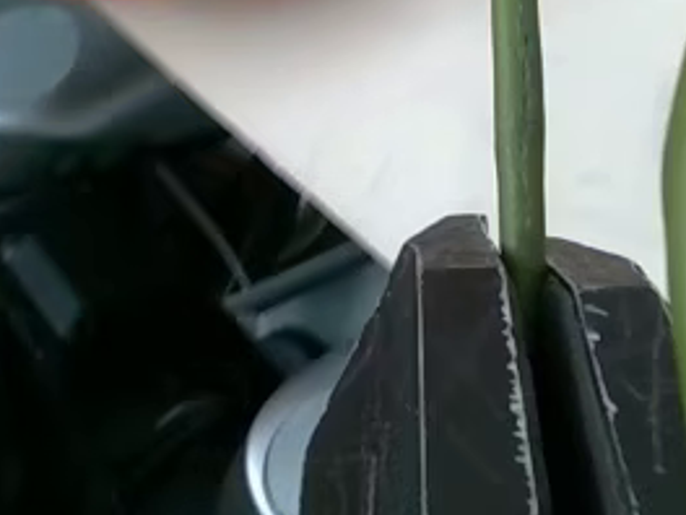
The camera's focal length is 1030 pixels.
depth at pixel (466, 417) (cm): 6
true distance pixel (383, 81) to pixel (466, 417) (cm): 10
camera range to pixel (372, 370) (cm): 7
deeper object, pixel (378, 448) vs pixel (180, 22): pixel (180, 22)
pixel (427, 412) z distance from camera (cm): 6
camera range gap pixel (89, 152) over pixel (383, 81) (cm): 28
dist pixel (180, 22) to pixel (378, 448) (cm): 13
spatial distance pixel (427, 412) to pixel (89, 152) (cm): 39
